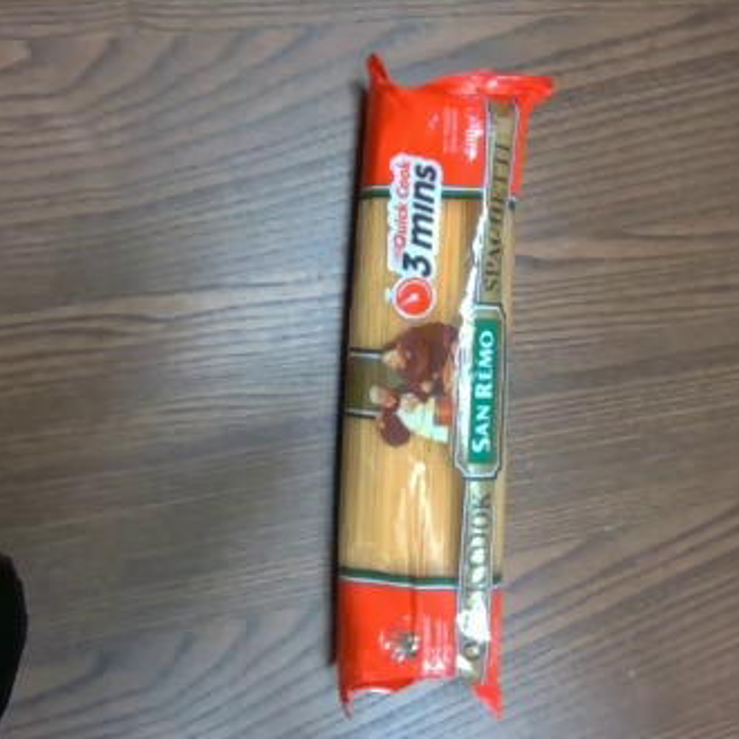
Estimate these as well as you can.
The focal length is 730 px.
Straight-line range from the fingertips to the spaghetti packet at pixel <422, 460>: 24.0cm.
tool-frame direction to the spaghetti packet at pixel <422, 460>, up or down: Down.
